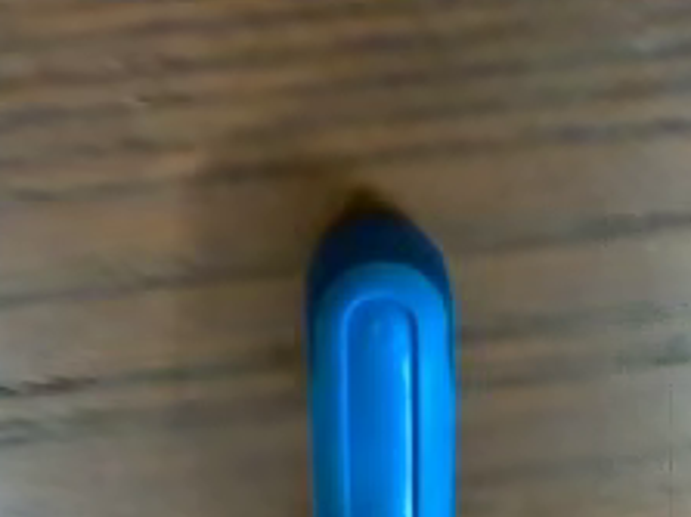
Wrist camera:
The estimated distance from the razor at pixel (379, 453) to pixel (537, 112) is 2.6 centimetres.
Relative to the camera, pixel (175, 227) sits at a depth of 7.3 centimetres.
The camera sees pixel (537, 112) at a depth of 7.1 centimetres.
